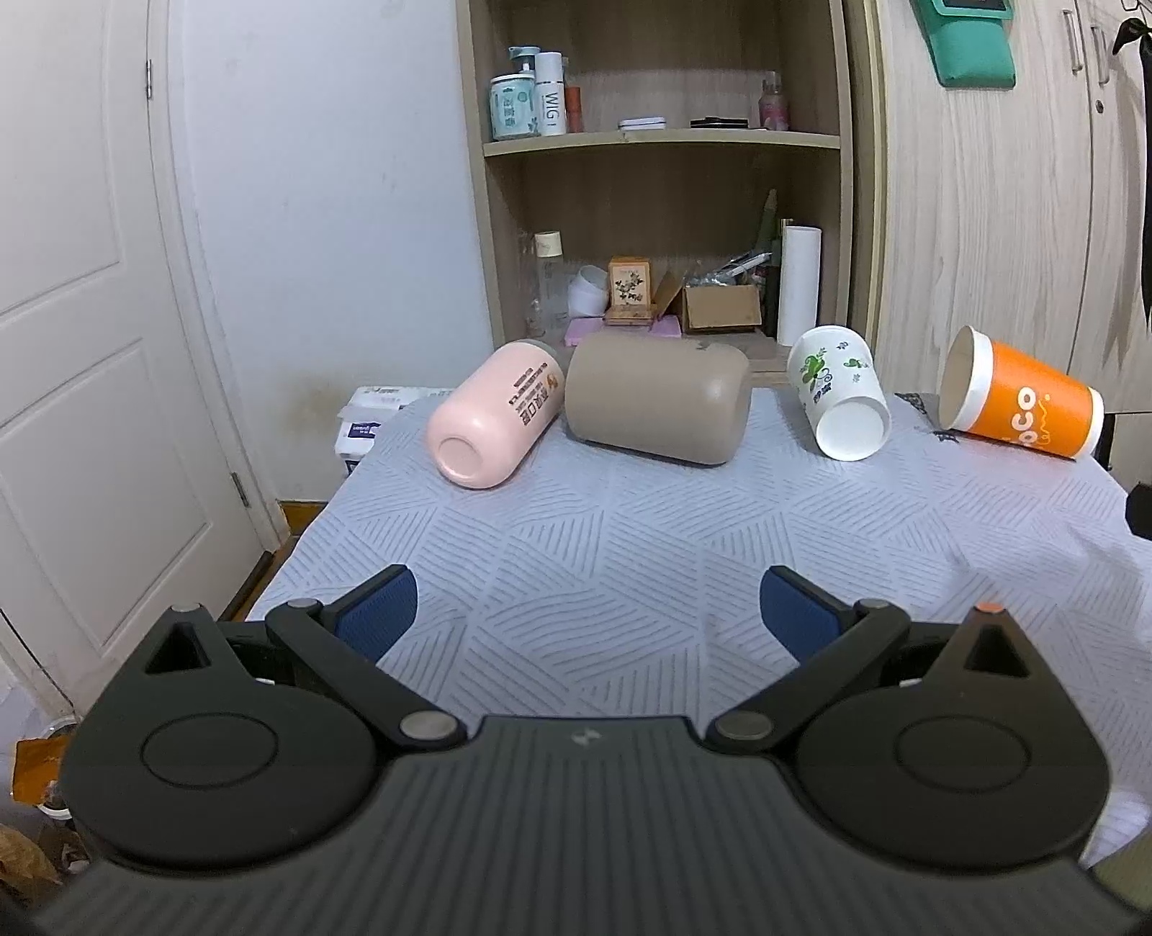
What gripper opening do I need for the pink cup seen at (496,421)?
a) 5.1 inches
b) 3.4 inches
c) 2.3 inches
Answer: c)
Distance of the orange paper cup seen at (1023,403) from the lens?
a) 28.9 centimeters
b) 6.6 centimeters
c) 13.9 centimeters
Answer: a)
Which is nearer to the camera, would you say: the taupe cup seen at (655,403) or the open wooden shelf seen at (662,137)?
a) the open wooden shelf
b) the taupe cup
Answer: b)
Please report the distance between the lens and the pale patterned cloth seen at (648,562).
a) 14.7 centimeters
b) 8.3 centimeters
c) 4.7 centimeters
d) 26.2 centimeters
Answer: d)
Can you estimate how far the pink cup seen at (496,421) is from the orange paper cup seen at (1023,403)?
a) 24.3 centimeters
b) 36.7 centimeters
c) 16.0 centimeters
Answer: b)
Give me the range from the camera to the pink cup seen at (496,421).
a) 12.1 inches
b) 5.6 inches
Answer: a)
